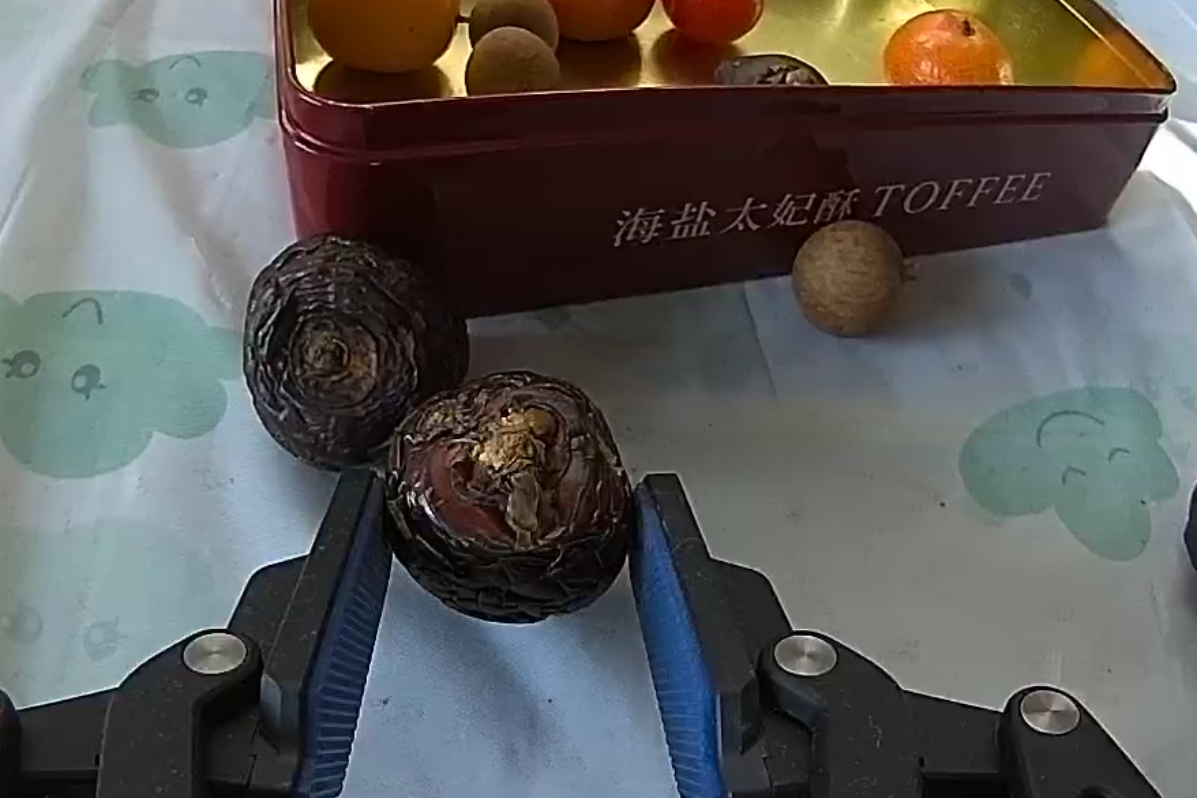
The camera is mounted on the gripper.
1. Could you tell me whether the wrinkly dark fruit @ x=505, y=475 would fit into a gap 7.2 centimeters wide? Yes or no?
yes
2. What's the camera's distance to the wrinkly dark fruit @ x=505, y=475, in centimetres?
10.8 centimeters
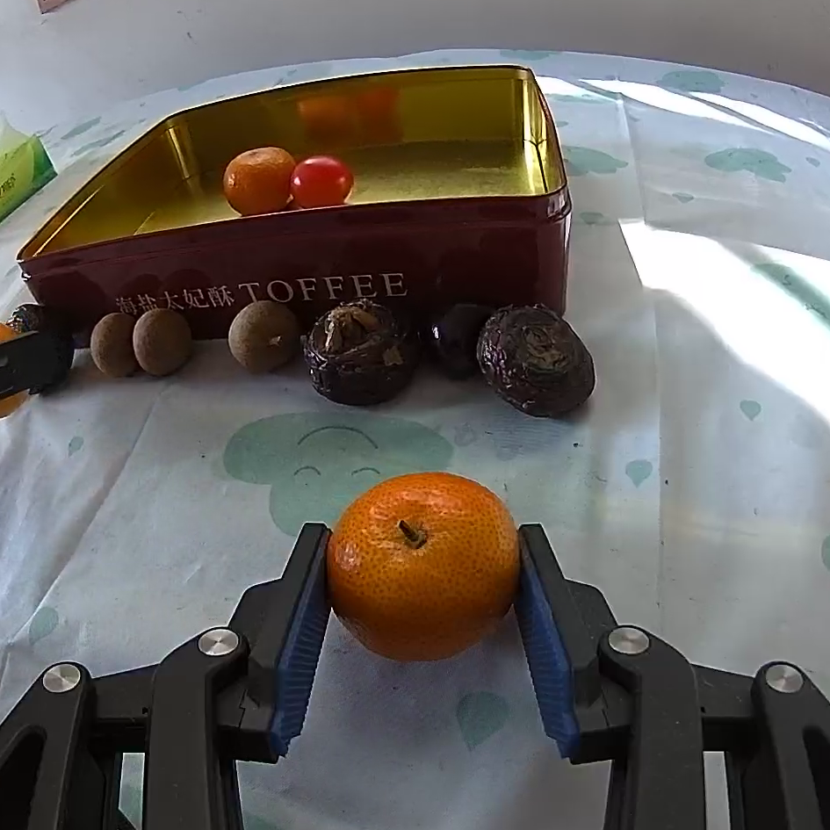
3. Could you tell me whether the orange @ x=422, y=555 would fit into a gap 4.8 centimeters wide? Yes or no?
yes
4. What's the camera's distance to the green tissue pack @ x=3, y=170, in centimetres?
36.0 centimeters
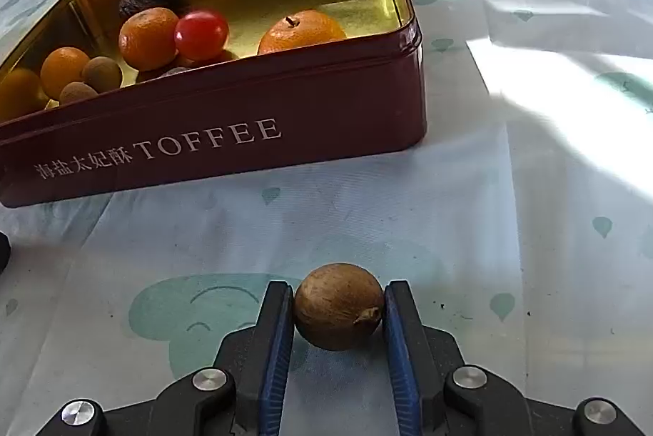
5. Could you tell me whether the small brown round fruit @ x=340, y=296 would fit into a gap 3.4 centimeters wide? Yes or no?
yes
6. What's the camera's distance to the small brown round fruit @ x=340, y=296, in centimetres?
11.0 centimeters
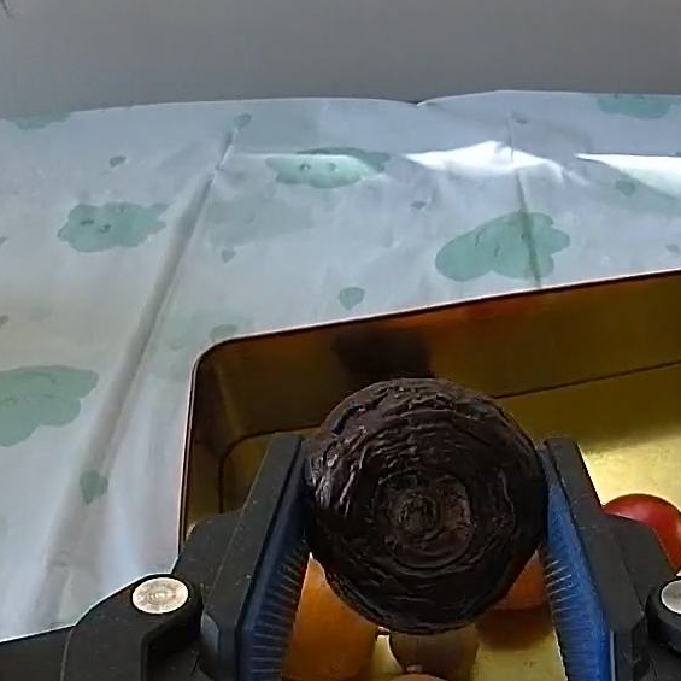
7. Could you tell me whether the dark wrinkled fruit @ x=427, y=481 would fit into a gap 2 centimeters wide? Yes or no?
no
8. What's the camera's distance to the dark wrinkled fruit @ x=427, y=481, in centimetres?
10.2 centimeters
